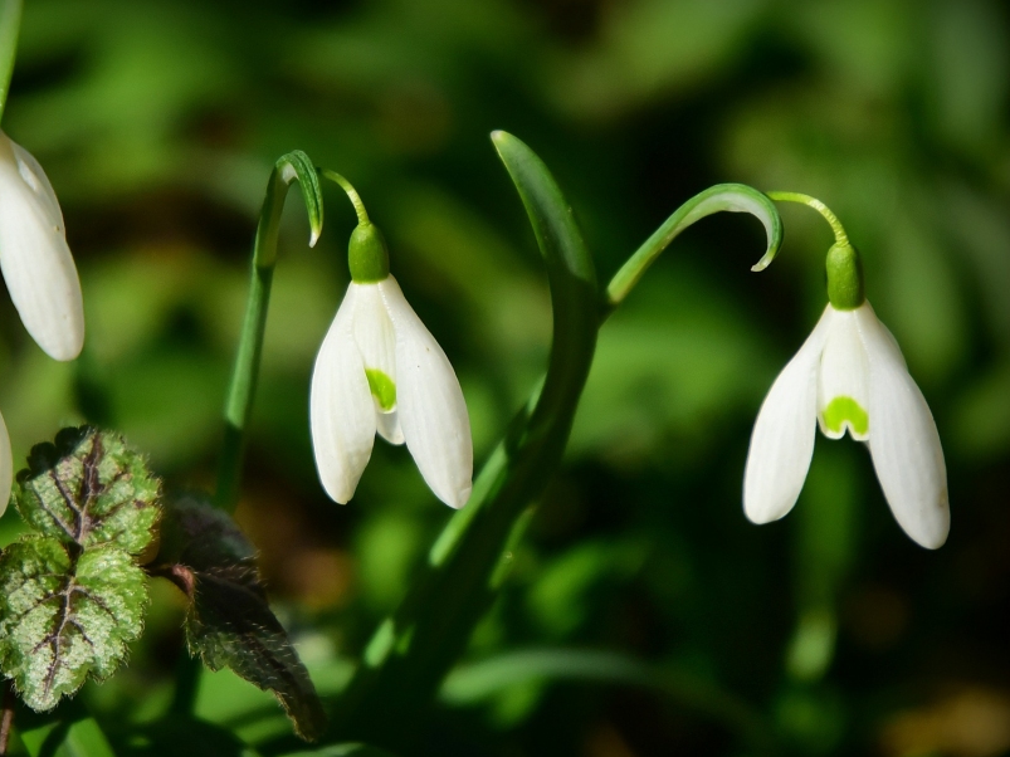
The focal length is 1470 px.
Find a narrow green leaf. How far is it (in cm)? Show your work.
Position in the image: (600, 672)
Edges: (452, 672), (762, 718)
Apparent size = √((762 - 452)² + (718 - 672)²) = 313 px
Actual size ≈ 3.7 cm
Depth = focal length × actual size / apparent size = 1470 × 3.7 / 313 = 17.4 cm
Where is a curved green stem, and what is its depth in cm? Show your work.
Position in the image: (493, 488)
Edges: (385, 734), (571, 215)
Apparent size = √((571 - 385)² + (734 - 215)²) = 551 px
Actual size ≈ 5.5 cm
Depth = focal length × actual size / apparent size = 1470 × 5.5 / 551 = 14.7 cm
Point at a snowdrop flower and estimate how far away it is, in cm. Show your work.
Position in the image: (853, 405)
Edges: (809, 204), (920, 545)
Apparent size = √((920 - 809)² + (545 - 204)²) = 359 px
Actual size ≈ 3.0 cm
Depth = focal length × actual size / apparent size = 1470 × 3.0 / 359 = 12.3 cm
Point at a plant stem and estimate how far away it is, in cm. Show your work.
Position in the image: (249, 359)
Edges: (175, 711), (296, 150)
Apparent size = √((296 - 175)² + (711 - 150)²) = 574 px
Actual size ≈ 5.5 cm
Depth = focal length × actual size / apparent size = 1470 × 5.5 / 574 = 14.1 cm
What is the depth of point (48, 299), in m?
0.120
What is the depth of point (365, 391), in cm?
12.5
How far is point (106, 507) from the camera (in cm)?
13.3
